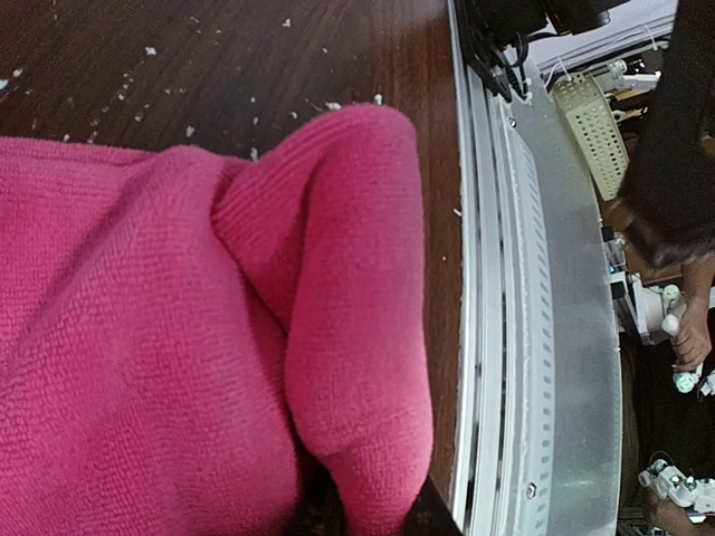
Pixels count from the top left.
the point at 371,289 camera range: 3 in
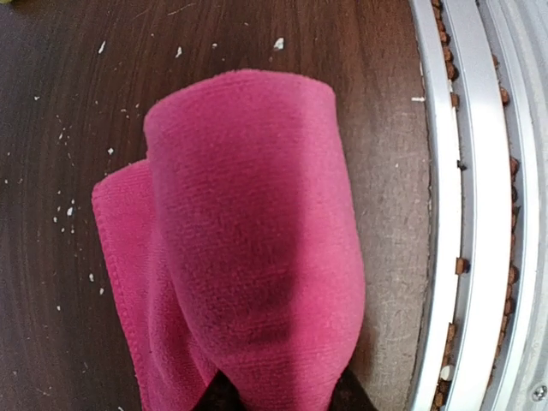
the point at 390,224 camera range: 4 in
